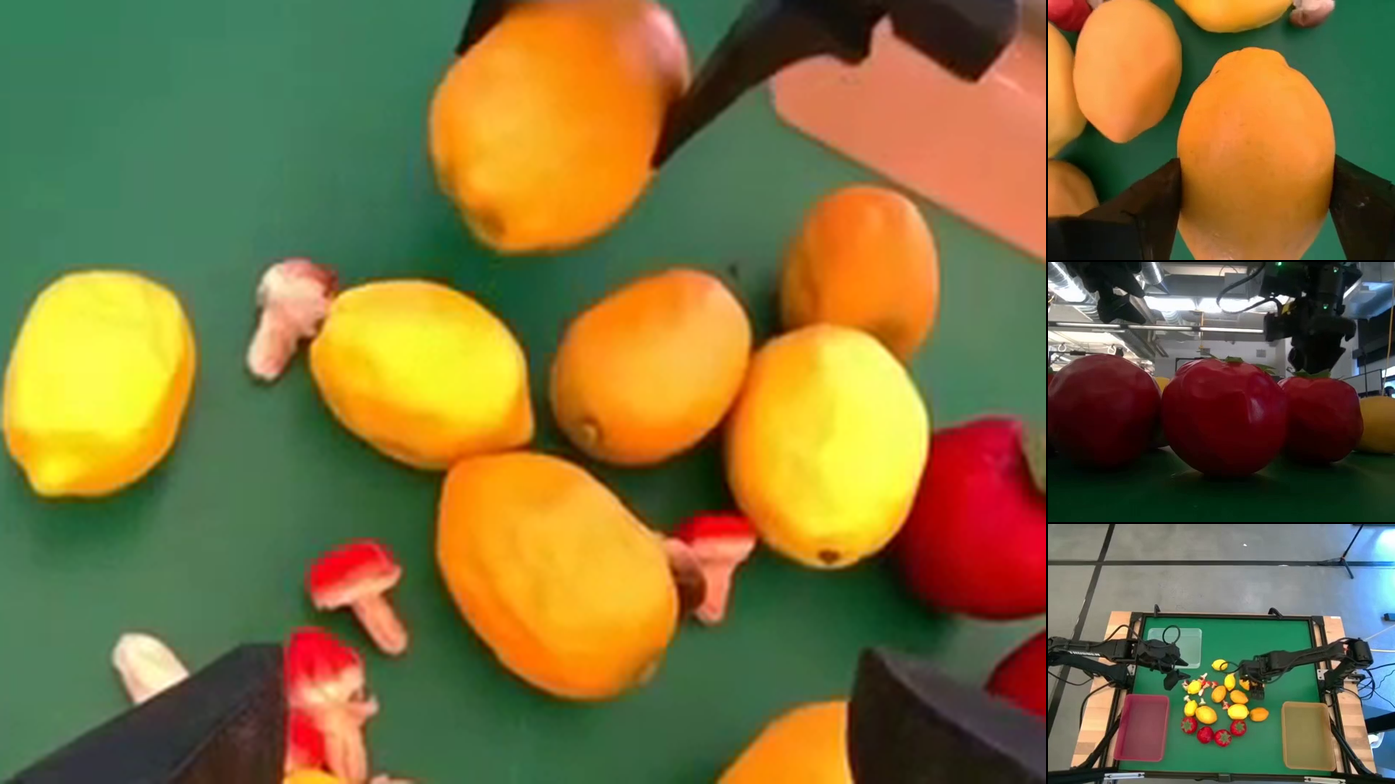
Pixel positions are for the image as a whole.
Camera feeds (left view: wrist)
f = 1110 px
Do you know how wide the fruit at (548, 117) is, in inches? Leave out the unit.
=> 3.4
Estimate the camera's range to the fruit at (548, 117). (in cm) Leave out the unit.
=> 31.3
